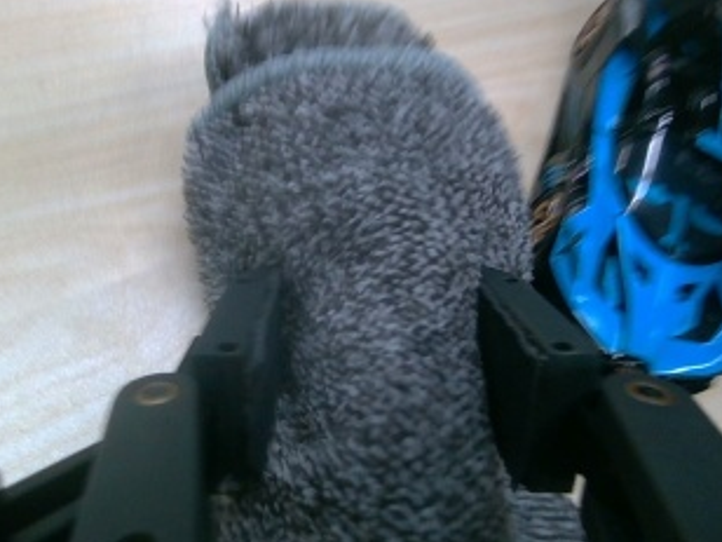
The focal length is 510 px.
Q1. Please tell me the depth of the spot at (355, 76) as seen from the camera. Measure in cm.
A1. Maybe 10.2cm.

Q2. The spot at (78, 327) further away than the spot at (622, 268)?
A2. no

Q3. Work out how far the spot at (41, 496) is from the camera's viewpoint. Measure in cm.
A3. Its depth is about 5.8cm.

